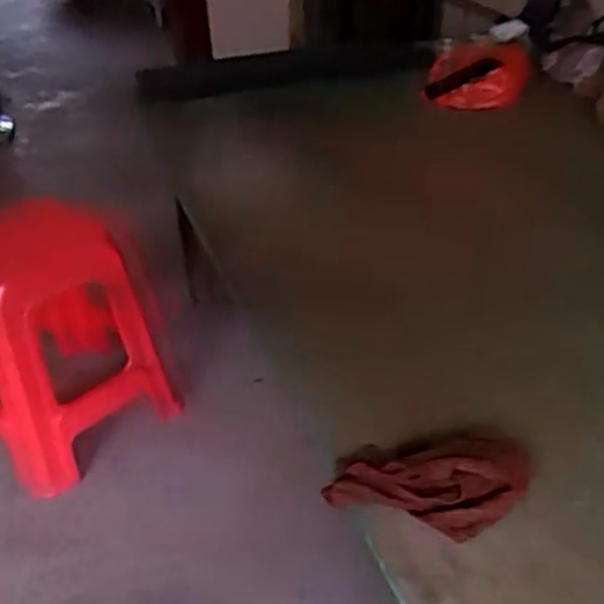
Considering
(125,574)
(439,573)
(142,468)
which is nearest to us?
(439,573)

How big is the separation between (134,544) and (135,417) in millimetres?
282

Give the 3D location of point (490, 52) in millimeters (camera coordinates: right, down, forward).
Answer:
(402, -532, 1680)

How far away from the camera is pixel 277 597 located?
4.162ft

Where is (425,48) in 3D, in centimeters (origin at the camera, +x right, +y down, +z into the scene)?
(30.9, -63.5, 196.7)

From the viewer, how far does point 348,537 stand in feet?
4.341

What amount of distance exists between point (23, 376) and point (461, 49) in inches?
46.56

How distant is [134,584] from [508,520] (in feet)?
2.750

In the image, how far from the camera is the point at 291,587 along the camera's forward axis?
1.281m

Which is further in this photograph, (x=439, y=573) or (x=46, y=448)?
(x=46, y=448)

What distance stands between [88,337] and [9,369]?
0.325 m

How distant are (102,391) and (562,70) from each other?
3.928 feet

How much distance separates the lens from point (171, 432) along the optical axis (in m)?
1.562

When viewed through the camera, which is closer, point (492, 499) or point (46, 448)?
point (492, 499)

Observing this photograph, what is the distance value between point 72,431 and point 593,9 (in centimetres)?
158.5

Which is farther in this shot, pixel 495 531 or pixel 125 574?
pixel 125 574

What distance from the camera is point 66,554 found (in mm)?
1367

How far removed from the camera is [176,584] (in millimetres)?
1300

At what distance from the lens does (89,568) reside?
1.341m

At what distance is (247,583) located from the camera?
1.291 meters

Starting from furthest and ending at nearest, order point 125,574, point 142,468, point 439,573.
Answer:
point 142,468, point 125,574, point 439,573

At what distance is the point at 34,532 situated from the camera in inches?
55.65

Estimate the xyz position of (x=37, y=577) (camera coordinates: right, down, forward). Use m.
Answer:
(-0.471, 0.492, 1.331)
